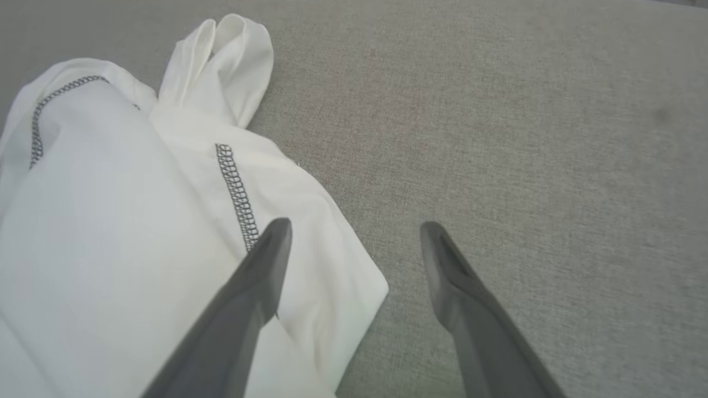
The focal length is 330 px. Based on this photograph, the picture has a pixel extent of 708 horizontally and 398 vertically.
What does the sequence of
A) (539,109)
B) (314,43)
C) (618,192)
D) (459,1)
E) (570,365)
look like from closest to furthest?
1. (570,365)
2. (618,192)
3. (539,109)
4. (314,43)
5. (459,1)

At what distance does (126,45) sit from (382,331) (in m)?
0.292

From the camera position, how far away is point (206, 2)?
0.935 feet

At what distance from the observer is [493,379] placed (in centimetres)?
6.4

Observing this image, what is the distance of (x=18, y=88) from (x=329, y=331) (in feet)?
1.015

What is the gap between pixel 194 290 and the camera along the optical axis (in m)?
0.127

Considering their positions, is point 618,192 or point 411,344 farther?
point 618,192

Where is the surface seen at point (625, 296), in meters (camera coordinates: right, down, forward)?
(0.122, 0.044, 0.148)

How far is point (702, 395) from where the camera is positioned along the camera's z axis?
129mm

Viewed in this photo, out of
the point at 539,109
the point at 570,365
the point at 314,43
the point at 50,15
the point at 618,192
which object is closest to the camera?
the point at 570,365

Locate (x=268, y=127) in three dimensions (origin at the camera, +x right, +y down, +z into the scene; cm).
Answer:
(-5.3, -4.5, 20.4)

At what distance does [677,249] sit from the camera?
157 mm

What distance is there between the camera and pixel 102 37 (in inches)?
10.50

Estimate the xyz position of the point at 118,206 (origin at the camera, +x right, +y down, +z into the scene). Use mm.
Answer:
(-99, 3, 134)

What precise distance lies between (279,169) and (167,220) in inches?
2.18

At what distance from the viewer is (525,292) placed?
0.151 metres

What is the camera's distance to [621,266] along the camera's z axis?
0.507ft

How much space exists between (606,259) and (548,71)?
12.9cm

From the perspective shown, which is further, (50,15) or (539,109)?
(50,15)

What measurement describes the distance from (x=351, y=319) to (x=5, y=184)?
0.193m

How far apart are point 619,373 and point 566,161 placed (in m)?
0.104

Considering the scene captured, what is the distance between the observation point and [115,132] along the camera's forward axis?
150 millimetres

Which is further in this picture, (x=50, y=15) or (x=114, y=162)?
(x=50, y=15)
